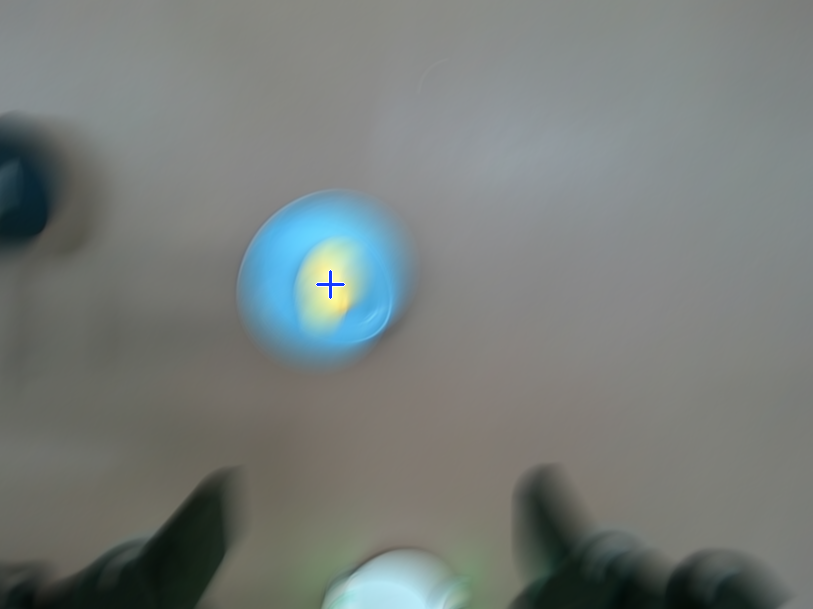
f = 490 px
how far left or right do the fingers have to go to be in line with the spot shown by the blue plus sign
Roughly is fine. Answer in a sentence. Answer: The side offset from the fingertips to the spot shown by the blue plus sign works out to 79 mm to the left.
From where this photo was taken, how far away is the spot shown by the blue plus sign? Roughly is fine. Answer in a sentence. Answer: The camera is separated from the spot shown by the blue plus sign by 590 mm.
